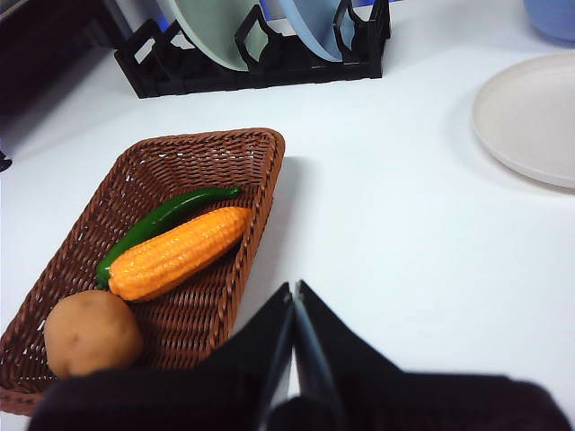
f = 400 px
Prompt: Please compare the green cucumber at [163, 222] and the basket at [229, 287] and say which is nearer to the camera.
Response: the basket

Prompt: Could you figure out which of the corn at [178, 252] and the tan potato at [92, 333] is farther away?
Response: the corn

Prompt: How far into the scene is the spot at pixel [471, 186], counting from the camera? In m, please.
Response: about 0.392 m

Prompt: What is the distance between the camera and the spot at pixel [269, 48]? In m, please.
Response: about 0.635 m

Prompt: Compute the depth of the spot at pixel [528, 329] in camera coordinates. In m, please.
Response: about 0.294 m

